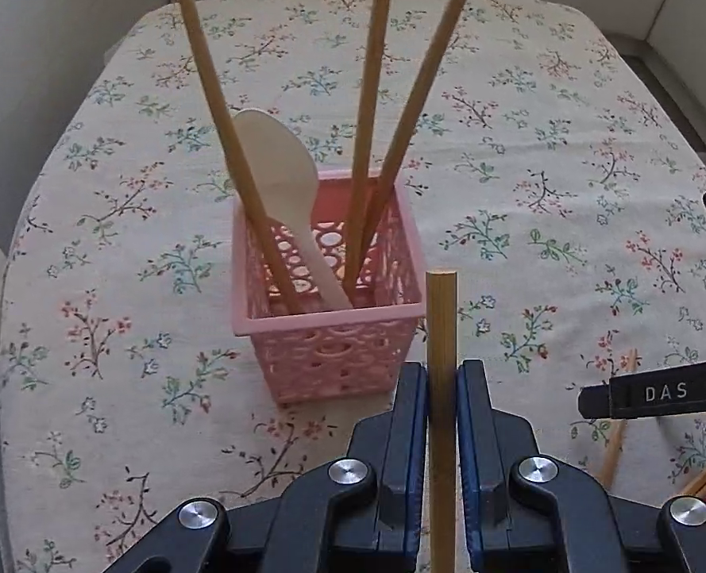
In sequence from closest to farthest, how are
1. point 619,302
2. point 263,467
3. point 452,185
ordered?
1. point 263,467
2. point 619,302
3. point 452,185

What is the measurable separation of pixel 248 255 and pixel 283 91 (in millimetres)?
270

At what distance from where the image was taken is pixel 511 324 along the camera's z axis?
0.981 feet

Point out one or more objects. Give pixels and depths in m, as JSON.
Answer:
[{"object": "pink basket", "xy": [327, 321], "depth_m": 0.182}]

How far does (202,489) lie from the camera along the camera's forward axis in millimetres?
238

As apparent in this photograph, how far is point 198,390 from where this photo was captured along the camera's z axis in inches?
10.51

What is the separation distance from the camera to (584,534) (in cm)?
6.3

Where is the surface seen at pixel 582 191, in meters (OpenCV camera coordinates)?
(0.189, -0.078, 0.369)

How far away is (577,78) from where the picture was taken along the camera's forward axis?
46.1 cm

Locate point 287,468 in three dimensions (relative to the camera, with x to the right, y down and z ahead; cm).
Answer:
(-3.8, 9.7, 24.8)

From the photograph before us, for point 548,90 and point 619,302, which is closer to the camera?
point 619,302

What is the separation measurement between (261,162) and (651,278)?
294mm

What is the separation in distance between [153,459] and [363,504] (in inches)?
8.12

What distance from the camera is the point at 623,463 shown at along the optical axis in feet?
0.818

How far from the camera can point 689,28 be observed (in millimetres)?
852

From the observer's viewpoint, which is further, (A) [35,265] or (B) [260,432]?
(A) [35,265]

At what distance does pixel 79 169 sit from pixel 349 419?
0.279 m

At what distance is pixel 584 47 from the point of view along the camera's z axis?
1.628 ft
